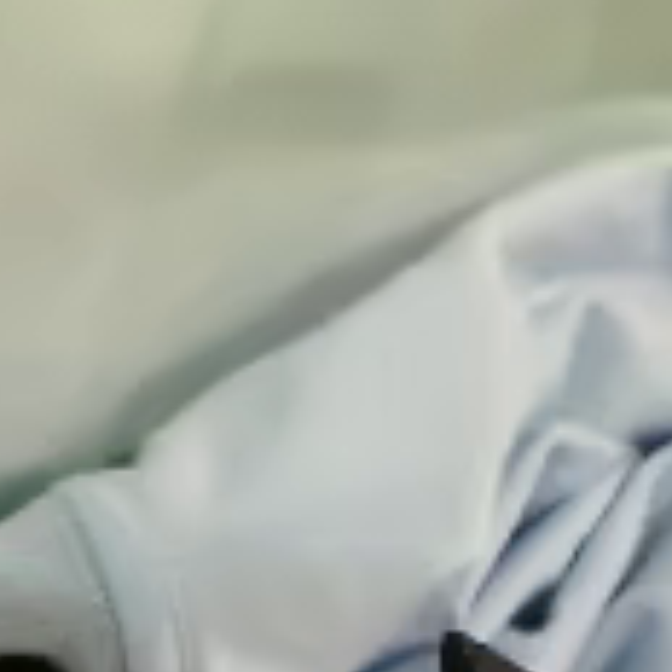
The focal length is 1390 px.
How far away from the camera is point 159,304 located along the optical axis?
0.550 ft

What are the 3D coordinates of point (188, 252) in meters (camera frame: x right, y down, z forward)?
(-0.018, -0.010, 0.167)

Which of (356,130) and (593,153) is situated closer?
(356,130)

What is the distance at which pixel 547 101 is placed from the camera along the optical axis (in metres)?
0.21

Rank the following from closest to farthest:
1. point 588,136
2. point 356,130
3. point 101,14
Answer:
point 101,14 → point 356,130 → point 588,136

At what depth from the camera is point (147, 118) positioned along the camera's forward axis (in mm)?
153

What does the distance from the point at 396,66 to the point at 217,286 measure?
0.121 ft

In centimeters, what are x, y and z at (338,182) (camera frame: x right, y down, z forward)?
(0.0, -2.0, 18.3)

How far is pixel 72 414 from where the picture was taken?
164 mm

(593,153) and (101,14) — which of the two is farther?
(593,153)

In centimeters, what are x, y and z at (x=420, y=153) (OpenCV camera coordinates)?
(1.1, -2.5, 19.4)

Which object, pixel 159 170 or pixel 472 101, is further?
pixel 472 101

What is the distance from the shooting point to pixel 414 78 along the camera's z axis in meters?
0.19

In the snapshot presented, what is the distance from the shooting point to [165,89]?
15.4 cm

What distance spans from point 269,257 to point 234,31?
1.26 inches

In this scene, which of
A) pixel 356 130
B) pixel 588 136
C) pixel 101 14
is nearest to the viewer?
pixel 101 14

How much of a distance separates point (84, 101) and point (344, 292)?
0.194 feet

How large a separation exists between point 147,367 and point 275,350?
23mm

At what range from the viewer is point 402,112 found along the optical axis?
187 mm

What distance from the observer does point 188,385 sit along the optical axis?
0.584 feet

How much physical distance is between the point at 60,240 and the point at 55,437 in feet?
0.08

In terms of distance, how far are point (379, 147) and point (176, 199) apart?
1.39 inches

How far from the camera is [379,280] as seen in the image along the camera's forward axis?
0.20 meters
